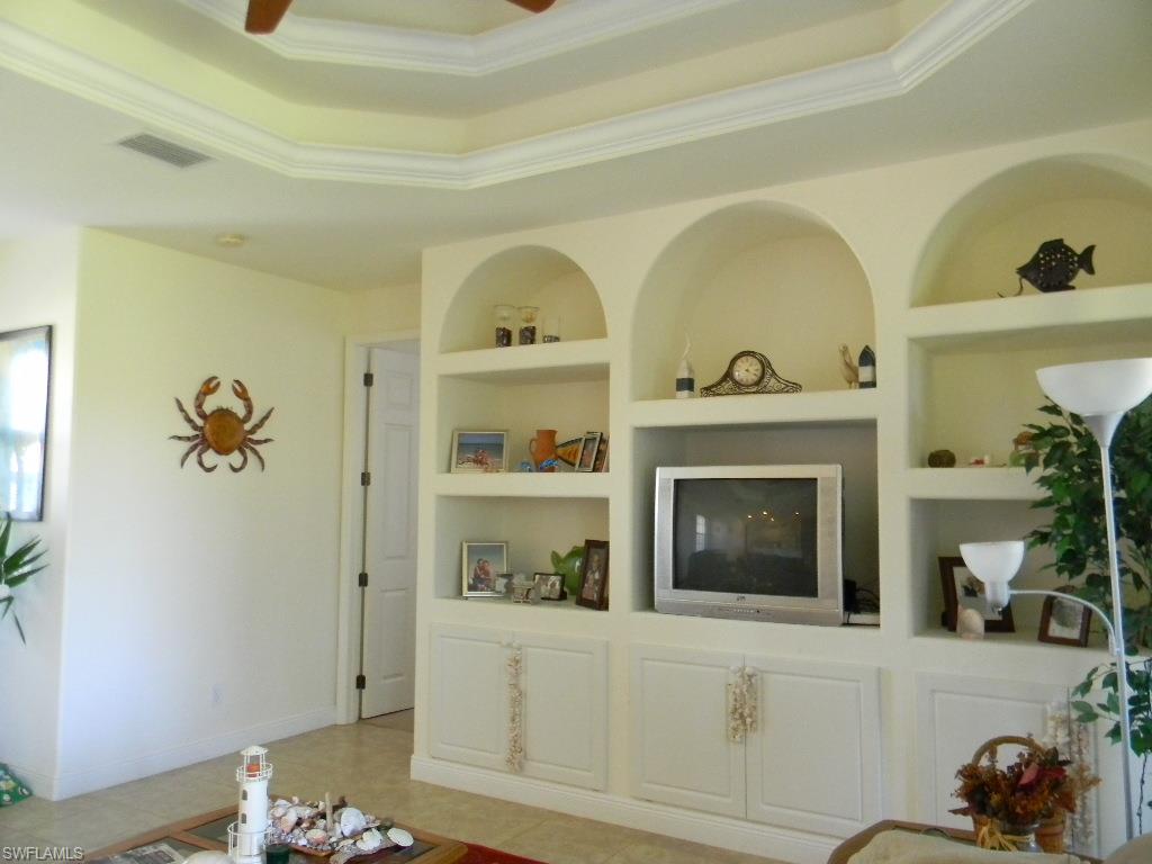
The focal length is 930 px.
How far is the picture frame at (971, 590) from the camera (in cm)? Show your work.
Opposite edges: (955, 555), (955, 631)
Physical size ≈ 31.6 cm
Size in the image = 631 - 555 = 76 px
Depth = focal length · physical size / size in the image = 930 · 31.6 / 76 = 386.7 cm
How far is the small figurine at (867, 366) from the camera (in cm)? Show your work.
Opposite edges: (866, 345), (866, 388)
Physical size ≈ 18.4 cm
Size in the image = 388 - 345 = 43 px
Depth = focal length · physical size / size in the image = 930 · 18.4 / 43 = 398.0 cm
